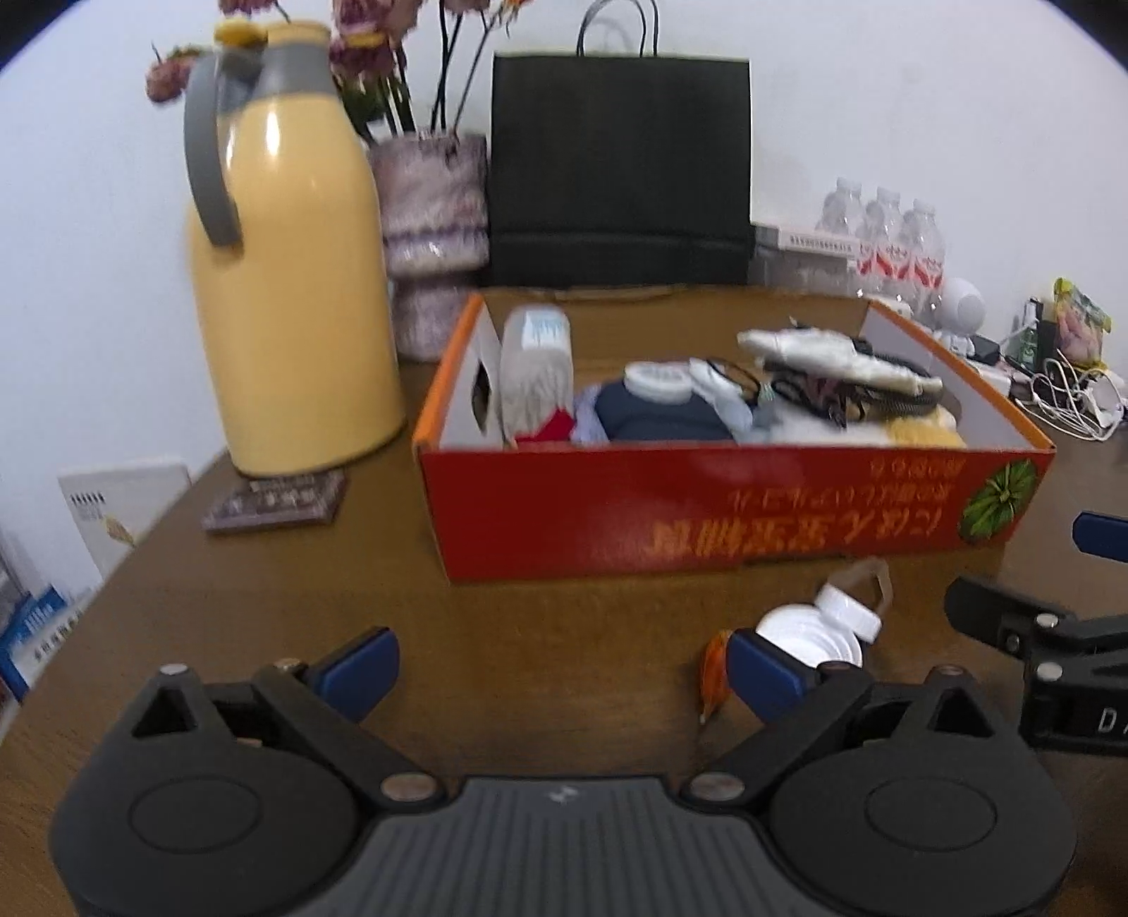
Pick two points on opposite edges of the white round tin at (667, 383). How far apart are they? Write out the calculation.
Real size ≈ 4.1 cm
Opposite edges: (623, 382), (694, 384)
Size in pixels = √((694 - 623)² + (384 - 382)²) = 71 px
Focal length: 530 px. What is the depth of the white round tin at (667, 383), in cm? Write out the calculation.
Depth = focal length · real size / size in pixels = 530 · 4.1 / 71 = 30.6 cm
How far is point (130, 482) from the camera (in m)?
0.705
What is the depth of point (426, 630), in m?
0.203
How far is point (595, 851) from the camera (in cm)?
4.9
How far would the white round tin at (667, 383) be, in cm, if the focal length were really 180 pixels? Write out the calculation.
Depth = focal length · real size / size in pixels = 180 · 4.1 / 71 = 10.4 cm
